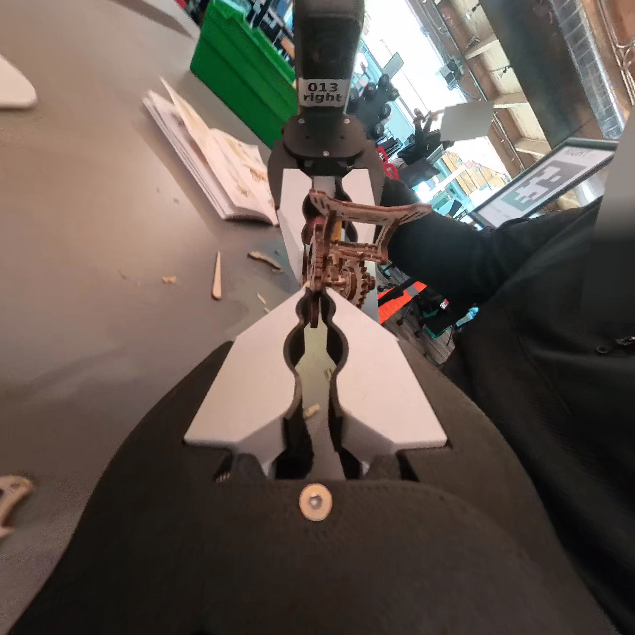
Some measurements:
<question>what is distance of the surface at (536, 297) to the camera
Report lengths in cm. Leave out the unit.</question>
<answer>28.0</answer>
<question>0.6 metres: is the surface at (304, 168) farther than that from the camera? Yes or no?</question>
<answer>no</answer>
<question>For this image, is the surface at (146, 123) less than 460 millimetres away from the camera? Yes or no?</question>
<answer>yes</answer>
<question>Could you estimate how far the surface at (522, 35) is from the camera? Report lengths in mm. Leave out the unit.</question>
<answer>2978</answer>
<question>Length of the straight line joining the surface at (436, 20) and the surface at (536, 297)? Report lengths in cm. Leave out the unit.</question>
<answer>734.3</answer>
